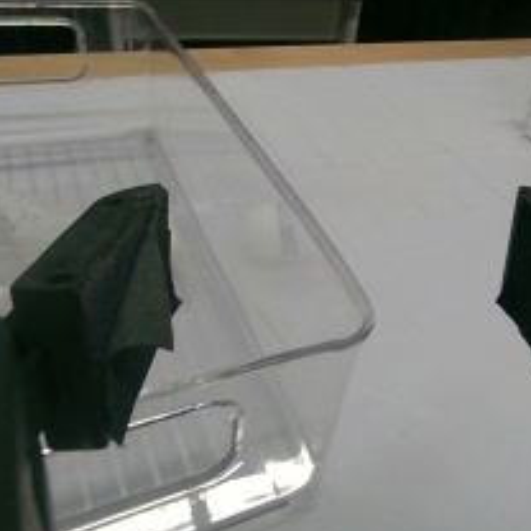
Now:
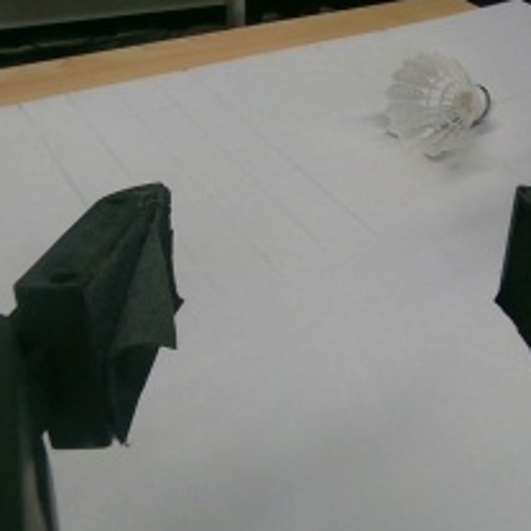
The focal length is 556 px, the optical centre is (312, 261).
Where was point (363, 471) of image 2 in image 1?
[515, 371]
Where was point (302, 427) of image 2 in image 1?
[462, 332]
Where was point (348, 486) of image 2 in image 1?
[502, 379]
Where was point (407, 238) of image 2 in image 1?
out of view
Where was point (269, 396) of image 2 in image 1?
[433, 307]
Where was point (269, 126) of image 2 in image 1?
[419, 117]
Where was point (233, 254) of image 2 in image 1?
[396, 204]
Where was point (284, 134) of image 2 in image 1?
[433, 124]
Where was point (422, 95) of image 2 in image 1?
out of view
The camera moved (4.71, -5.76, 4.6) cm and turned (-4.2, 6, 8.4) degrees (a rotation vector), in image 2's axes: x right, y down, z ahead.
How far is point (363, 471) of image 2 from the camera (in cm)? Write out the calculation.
Match in image 1: (515, 371)
Lens distortion: small
With the camera's turn undone = (515, 371) rotated by (4.2, -6, -8.4) degrees = (460, 301)
Shift in y = 301 − 471 = -170 px
Pixels from centre = 301 − 261 = 40 px
Depth = (focal length × move down − pixels from centre × move ahead) ÷ shift = (556 × (-5.76) − 40 × 4.6) ÷ (-170) = (-3202.56 − 184) ÷ (-170) = -3386.56 ÷ (-170) = 19.9 cm
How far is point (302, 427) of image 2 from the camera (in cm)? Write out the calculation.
Match in image 1: (462, 332)
Lens distortion: small
With the camera's turn undone = (462, 332) rotated by (4.2, -6, -8.4) degrees = (406, 272)
Shift in y = 272 − 427 = -155 px
Pixels from centre = 272 − 261 = 11 px
Depth = (focal length × move down − pixels from centre × move ahead) ÷ shift = (556 × (-5.76) − 11 × 4.6) ÷ (-155) = (-3202.56 − 50.6) ÷ (-155) = -3253.16 ÷ (-155) = 21.0 cm
